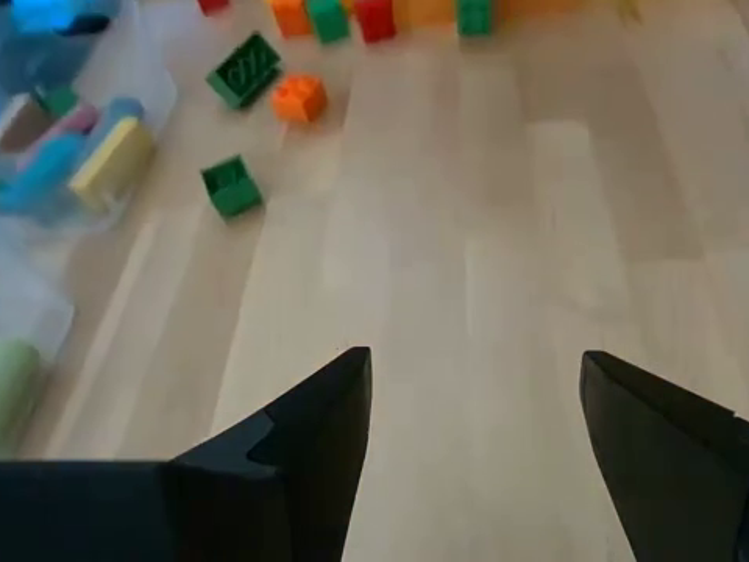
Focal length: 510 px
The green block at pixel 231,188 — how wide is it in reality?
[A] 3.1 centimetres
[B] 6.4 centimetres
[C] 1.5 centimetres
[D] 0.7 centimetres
[A] 3.1 centimetres
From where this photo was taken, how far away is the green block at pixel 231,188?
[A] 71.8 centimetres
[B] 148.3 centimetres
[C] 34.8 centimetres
[C] 34.8 centimetres
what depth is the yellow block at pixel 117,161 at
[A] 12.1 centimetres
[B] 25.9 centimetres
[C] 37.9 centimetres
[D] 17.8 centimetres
[C] 37.9 centimetres
